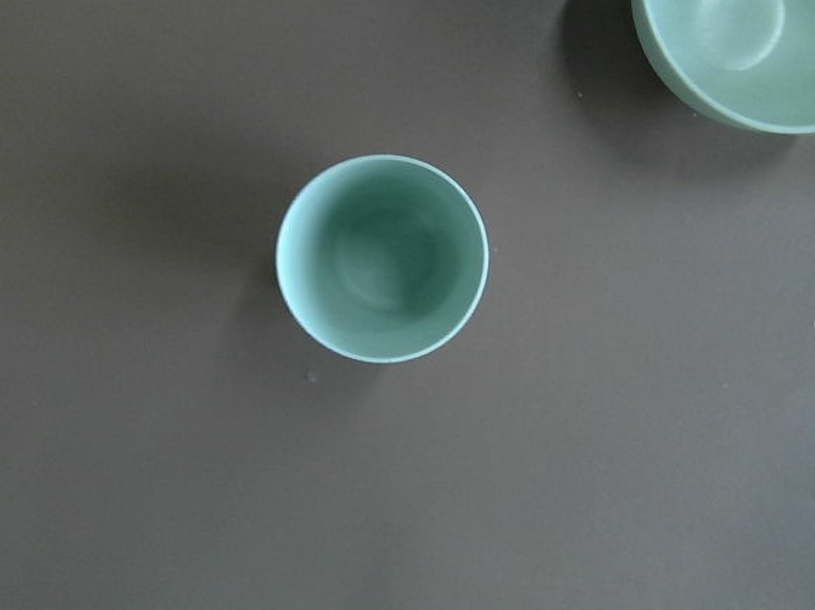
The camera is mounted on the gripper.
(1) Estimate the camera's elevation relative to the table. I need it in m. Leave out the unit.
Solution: 0.322
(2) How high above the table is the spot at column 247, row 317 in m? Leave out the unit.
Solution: 0.000
